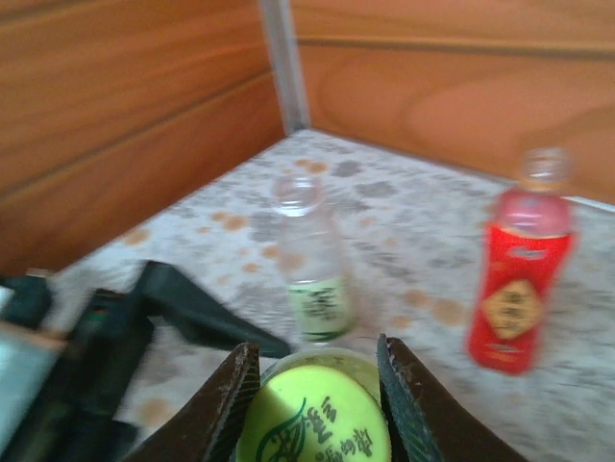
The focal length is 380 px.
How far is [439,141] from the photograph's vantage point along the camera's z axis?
0.675 metres

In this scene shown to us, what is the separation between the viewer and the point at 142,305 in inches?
7.05

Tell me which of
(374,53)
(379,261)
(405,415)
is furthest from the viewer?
(374,53)

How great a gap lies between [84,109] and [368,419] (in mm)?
683

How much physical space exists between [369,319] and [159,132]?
0.523 metres

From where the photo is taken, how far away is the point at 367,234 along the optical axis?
0.543m

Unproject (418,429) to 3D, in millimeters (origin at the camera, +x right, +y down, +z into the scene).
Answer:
(18, 32, 62)

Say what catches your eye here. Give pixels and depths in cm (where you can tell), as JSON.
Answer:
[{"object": "red bottle", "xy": [519, 284], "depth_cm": 27.4}, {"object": "yellow-green cap", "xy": [312, 419], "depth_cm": 7.2}, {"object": "clear labelled bottle", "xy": [312, 274]}]

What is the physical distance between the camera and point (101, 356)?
0.530ft

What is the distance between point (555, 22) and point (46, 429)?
0.623 meters

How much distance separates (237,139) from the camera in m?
0.826

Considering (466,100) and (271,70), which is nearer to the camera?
(466,100)

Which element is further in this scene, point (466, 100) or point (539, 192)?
point (466, 100)

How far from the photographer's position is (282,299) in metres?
0.474

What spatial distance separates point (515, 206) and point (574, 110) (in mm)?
360

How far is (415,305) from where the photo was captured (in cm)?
43.3

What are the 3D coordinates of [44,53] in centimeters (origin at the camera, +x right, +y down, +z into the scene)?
(-38.0, -26.0, 53.3)

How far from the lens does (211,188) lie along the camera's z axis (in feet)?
2.367
